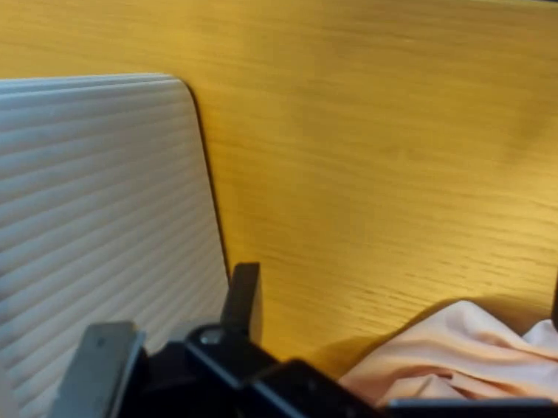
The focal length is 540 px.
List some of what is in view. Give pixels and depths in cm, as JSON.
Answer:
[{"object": "shirt", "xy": [477, 353], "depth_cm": 24.9}, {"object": "bin", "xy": [94, 217], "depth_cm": 19.8}, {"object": "table", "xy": [395, 144], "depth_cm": 25.0}]

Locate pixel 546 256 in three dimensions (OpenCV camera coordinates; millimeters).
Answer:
(122, 21, 238)

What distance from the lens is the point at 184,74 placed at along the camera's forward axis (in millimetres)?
279

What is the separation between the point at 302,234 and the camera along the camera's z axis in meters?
0.278

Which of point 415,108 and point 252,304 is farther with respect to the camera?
point 415,108

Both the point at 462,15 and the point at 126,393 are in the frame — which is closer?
the point at 126,393

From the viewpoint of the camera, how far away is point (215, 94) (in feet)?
0.903

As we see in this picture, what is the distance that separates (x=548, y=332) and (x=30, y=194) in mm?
221

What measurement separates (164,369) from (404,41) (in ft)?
0.596

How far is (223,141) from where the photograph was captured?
0.281 meters

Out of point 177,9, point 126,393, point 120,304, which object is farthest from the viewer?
point 177,9

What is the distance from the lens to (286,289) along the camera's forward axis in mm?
291

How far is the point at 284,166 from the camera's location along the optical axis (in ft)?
0.893

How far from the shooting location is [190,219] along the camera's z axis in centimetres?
26.2

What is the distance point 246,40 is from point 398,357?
173 mm

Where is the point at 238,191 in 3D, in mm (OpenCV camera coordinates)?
(-21, -9, 286)

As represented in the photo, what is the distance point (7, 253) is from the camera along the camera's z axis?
0.529 ft

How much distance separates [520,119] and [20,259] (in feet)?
0.649
